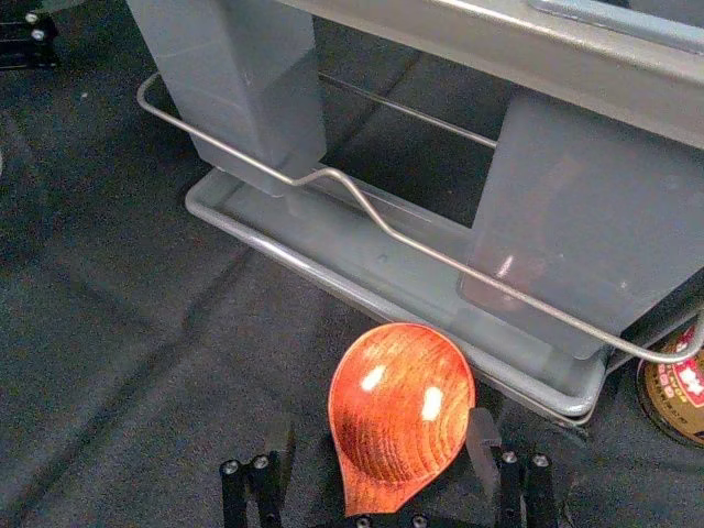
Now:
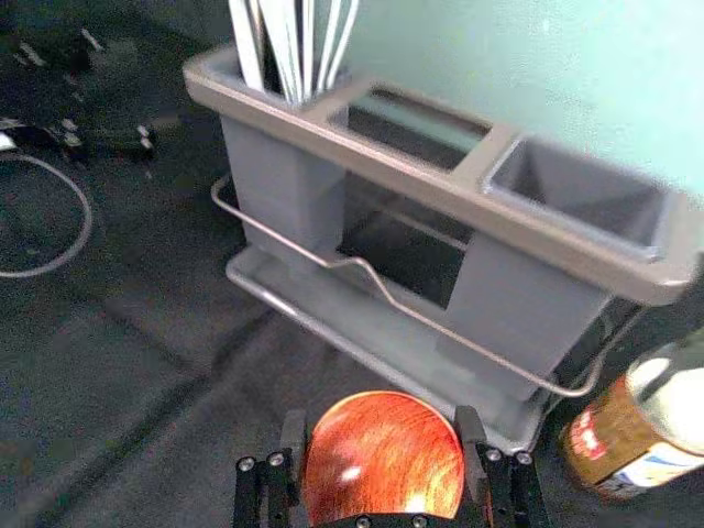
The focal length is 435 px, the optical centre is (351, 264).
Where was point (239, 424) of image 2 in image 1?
[218, 397]
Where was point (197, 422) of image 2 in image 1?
[167, 400]
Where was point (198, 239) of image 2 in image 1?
[150, 166]
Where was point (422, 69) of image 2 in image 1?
out of view
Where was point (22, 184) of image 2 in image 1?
out of view
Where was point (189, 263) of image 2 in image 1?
[142, 198]
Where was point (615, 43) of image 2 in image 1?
out of view
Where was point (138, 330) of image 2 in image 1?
[85, 289]
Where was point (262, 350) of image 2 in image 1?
[240, 301]
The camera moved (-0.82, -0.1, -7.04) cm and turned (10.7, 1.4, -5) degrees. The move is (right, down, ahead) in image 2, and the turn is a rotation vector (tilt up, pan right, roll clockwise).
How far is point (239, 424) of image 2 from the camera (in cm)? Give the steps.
Same point in image 1: (218, 397)
Lens distortion: small
Without the rotation = (218, 397) rotated by (-10.7, -1.4, 5) degrees = (180, 480)
Parallax in x = 180 - 239 = -59 px
Pixels from centre = 180 - 351 = -171 px
Depth = (focal length · move right - pixels from centre · move ahead) / parallax = (435 · (-0.82) - (-171) · (-7.04)) / (-59) = (-356.7 - 1203.84) / (-59) = -1560.54 / (-59) = 26.4 cm
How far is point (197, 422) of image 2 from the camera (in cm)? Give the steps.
Same point in image 1: (167, 400)
Lens distortion: small
Without the rotation = (167, 400) rotated by (-10.7, -1.4, 5) degrees = (123, 479)
Parallax in x = 123 - 197 = -74 px
Pixels from centre = 123 - 351 = -228 px
Depth = (focal length · move right - pixels from centre · move ahead) / parallax = (435 · (-0.82) - (-228) · (-7.04)) / (-74) = (-356.7 - 1605.12) / (-74) = -1961.82 / (-74) = 26.5 cm
